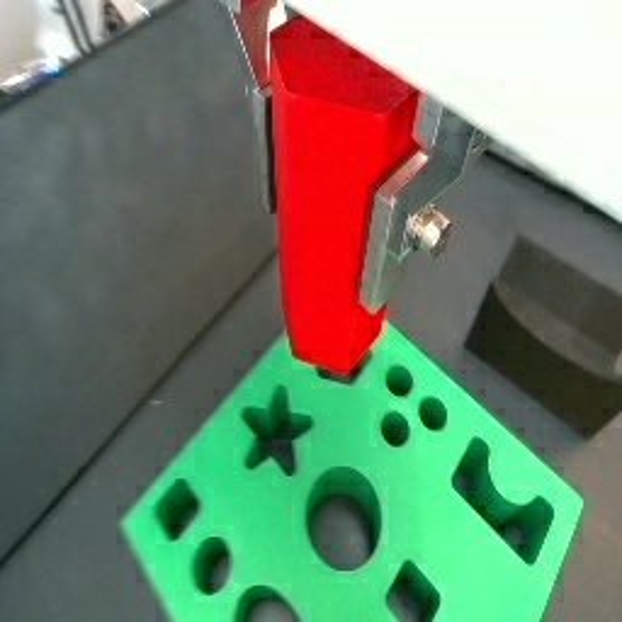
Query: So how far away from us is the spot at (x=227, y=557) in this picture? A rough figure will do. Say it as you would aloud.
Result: Eleven inches
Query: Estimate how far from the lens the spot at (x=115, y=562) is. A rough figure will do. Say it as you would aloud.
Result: Twelve inches
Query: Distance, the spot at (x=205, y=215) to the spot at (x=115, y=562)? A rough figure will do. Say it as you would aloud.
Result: Ten inches
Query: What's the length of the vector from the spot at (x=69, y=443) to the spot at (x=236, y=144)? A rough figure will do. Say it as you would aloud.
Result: Eleven inches
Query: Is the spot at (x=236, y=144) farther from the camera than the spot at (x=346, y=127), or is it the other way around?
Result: The spot at (x=236, y=144)
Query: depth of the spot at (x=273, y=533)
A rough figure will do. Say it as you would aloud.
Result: Ten inches
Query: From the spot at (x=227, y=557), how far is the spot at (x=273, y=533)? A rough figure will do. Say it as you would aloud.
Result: Two inches
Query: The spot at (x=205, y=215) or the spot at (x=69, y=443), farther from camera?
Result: The spot at (x=205, y=215)
